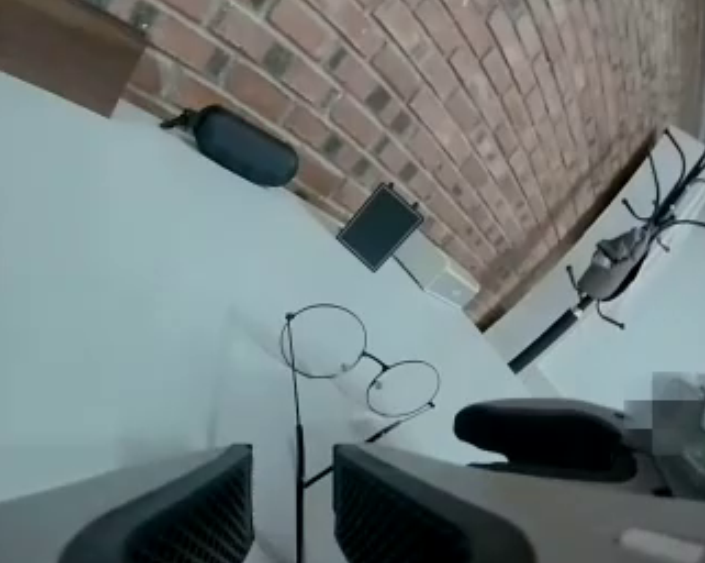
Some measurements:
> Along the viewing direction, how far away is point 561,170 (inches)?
Depth: 40 in.
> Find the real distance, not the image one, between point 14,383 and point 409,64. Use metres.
Roughly 0.67 m in a straight line.
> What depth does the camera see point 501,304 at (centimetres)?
Point 501,304 sits about 149 cm away.
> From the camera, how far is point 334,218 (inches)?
About 26 in.
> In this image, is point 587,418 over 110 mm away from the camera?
Yes
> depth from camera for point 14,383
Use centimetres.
Approximately 8 cm.
